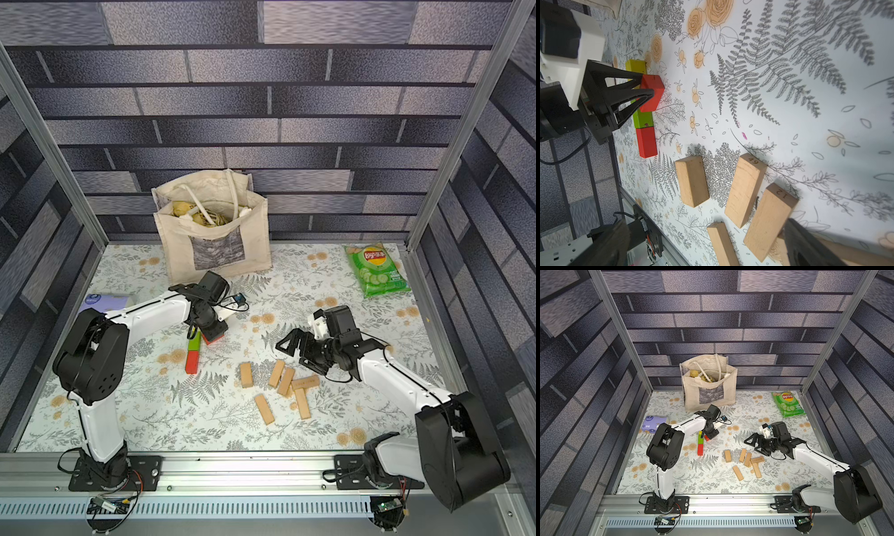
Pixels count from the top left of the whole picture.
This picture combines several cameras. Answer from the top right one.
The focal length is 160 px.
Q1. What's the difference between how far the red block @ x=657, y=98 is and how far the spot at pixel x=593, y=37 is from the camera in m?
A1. I'd say 0.136 m.

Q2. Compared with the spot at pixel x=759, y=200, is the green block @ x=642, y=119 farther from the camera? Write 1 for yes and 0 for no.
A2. 1

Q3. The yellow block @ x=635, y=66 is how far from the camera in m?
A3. The depth is 0.290 m.

